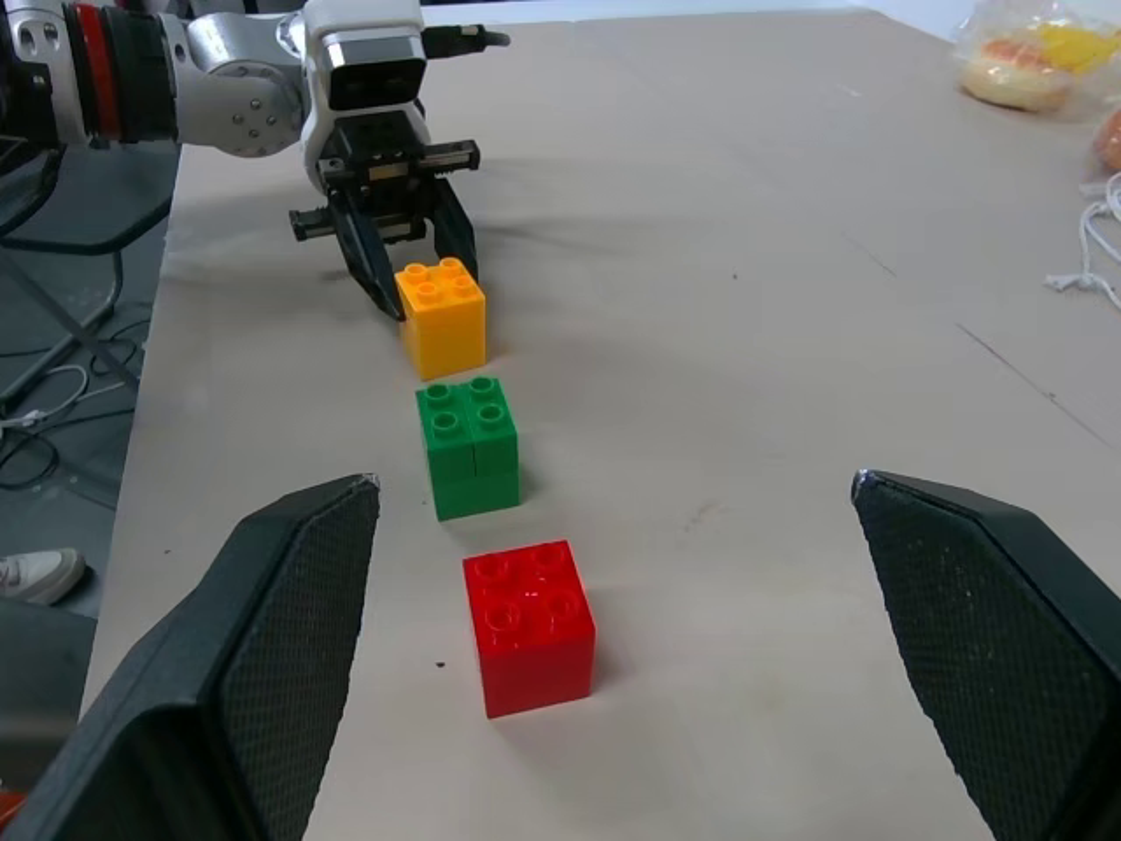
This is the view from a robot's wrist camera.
The distance between the lens and the red cube located at (526, 624) is 178 mm.
In the real world, the longest dimension of the red cube located at (526, 624) is about 45 mm.
From the image, the width of the red cube located at (526, 624) is estimated at 30 mm.
